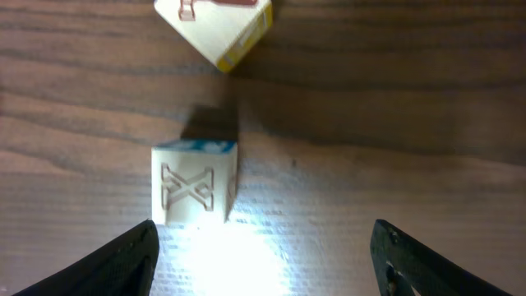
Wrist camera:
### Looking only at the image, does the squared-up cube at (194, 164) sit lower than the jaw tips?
No.

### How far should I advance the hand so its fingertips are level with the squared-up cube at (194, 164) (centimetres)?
The squared-up cube at (194, 164) is 1.9 centimetres ahead.

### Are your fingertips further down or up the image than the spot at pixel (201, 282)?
The fingertips are further up in the image.

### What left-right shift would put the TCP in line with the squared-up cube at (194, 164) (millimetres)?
Roughly 25 millimetres left.

